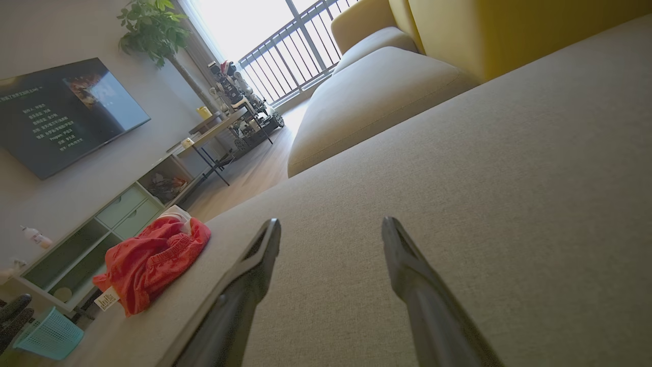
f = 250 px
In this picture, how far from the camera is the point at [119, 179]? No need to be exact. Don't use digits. Ninety-one inches
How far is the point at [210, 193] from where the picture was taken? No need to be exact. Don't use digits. Ninety-eight inches
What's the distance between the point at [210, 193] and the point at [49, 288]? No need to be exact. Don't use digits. Fifty-two inches
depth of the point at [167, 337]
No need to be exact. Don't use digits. Thirteen inches
